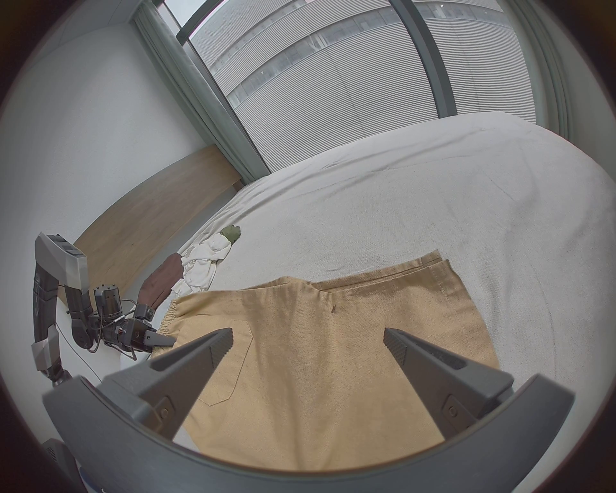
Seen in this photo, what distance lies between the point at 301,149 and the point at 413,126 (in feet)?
2.55

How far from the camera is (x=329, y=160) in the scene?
700mm

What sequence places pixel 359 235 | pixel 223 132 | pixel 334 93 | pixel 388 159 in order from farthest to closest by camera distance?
pixel 223 132 → pixel 334 93 → pixel 388 159 → pixel 359 235

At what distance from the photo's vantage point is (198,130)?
1.06 m

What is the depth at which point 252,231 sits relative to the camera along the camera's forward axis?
1.601 feet

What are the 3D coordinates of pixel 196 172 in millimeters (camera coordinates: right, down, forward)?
(-796, -541, 1005)

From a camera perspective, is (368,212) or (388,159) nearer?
(368,212)

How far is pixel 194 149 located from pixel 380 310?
5.190ft

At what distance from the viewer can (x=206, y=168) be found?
1073 mm

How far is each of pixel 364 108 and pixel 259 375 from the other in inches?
51.00

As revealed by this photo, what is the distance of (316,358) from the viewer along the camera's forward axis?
5.96 inches

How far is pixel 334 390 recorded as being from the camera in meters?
0.12

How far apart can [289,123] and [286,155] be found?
24.1 centimetres

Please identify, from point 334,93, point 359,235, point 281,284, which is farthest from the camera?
point 334,93

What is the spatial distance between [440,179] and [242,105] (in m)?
1.43

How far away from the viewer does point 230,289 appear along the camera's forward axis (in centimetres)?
32.4

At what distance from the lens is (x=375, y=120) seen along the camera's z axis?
857 mm

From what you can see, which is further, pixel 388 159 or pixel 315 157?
pixel 315 157

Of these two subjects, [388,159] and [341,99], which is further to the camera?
[341,99]

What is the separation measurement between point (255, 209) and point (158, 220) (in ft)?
2.27

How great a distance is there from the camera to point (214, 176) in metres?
1.13

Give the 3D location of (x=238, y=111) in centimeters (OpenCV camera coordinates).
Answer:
(-53.7, -107.2, 103.1)

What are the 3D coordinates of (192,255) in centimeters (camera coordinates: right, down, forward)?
(-35.9, 2.5, 46.1)
